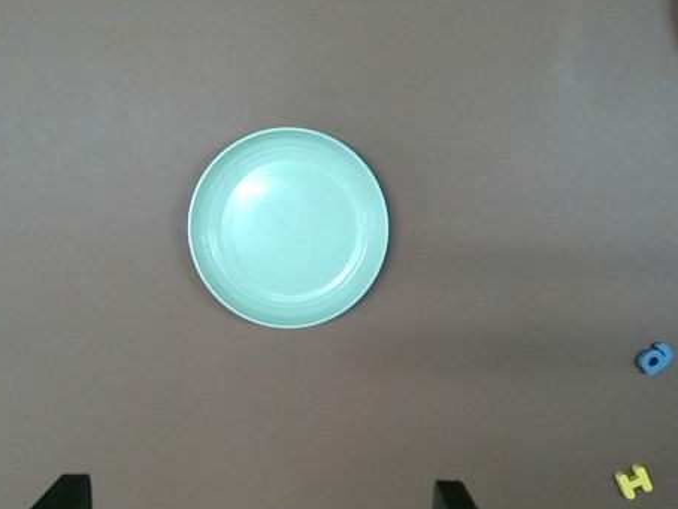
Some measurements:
**Question:** What depth would a depth sensor at the camera report for the point at (436, 88) (mm)? Roughly is fine. Spell it out.
**Answer:** Five hundred ninety-three millimetres

**Question:** How far does the point at (248, 378) lie from the point of view of this shot (mm)? Roughly is fine. Spell it out.
**Answer:** Six hundred thirteen millimetres

**Question:** Estimate the camera's range to the point at (353, 132). Use mm. Roughly is fine. Spell it out.
**Answer:** Five hundred ninety-three millimetres

**Question:** How far off is the point at (163, 14) from whoever took this picture (mm)? Roughly is fine. Spell it out.
**Answer:** Five hundred seventy-three millimetres

**Question:** How far into the scene is the point at (223, 61), counting from the camera (mm)? Roughly is fine. Spell it out.
**Answer:** Five hundred eighty millimetres

**Question:** Give me the range from the camera to the point at (560, 99). Use mm. Roughly is fine. Spell it out.
**Answer:** Six hundred millimetres

